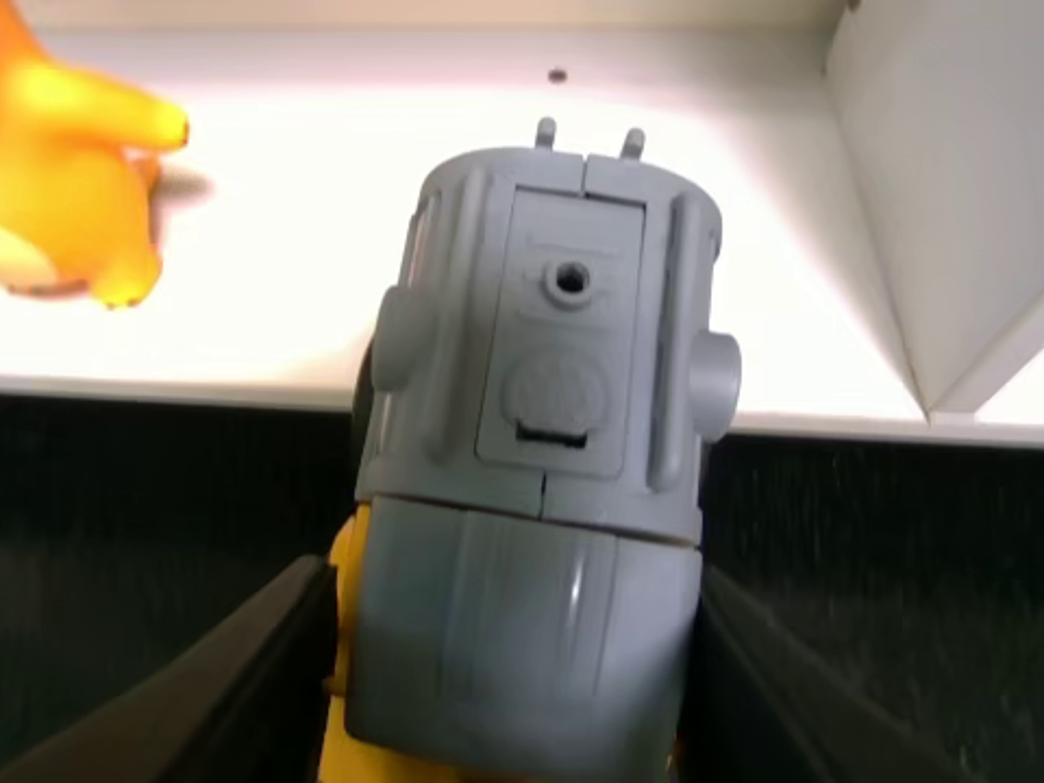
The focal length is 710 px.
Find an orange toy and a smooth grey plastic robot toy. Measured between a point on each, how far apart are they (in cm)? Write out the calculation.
Orange toy: pixel (9, 129), depth ~ 18.4 cm
Smooth grey plastic robot toy: pixel (560, 377), depth ~ 8.3 cm
Difference across the image ~ 14.8 cm
Depth difference = 18.4 - 8.3 = 10.1 cm
Straight-line distance = sqrt(difference across the image**2 + depth difference**2) = sqrt(14.8**2 + 10.1**2) = 17.9 cm
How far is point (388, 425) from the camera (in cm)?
8.9
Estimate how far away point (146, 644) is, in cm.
26.8
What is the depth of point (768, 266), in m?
0.236
